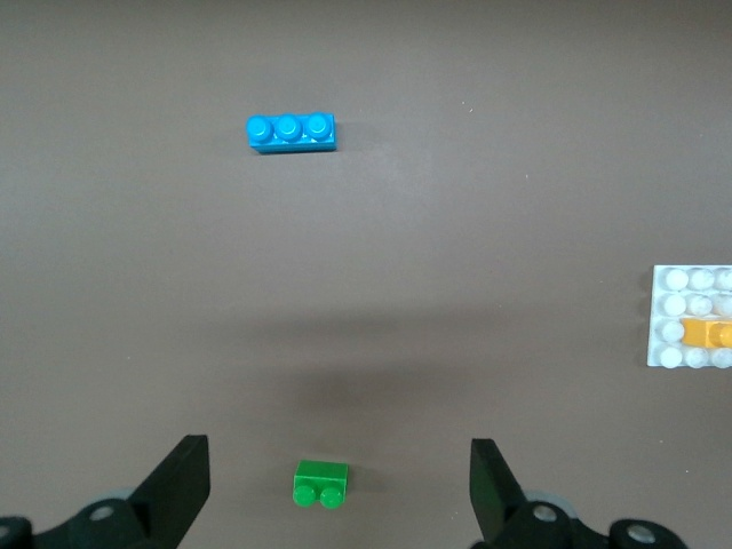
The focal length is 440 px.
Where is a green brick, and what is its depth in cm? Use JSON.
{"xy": [321, 484], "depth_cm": 53.4}
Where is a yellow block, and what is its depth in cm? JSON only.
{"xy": [710, 334], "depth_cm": 52.2}
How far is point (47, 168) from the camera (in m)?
0.523
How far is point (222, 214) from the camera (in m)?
0.529
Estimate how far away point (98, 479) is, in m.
0.565
